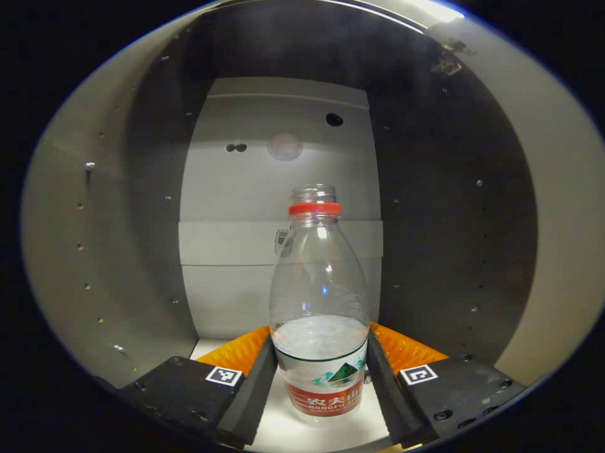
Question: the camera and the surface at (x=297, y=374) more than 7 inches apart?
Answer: no

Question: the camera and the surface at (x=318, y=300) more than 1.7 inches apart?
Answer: yes

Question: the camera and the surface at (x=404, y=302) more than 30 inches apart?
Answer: no

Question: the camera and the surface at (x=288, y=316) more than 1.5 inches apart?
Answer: yes

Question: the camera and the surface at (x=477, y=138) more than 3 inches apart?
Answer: yes

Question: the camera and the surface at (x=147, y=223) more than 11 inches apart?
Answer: no

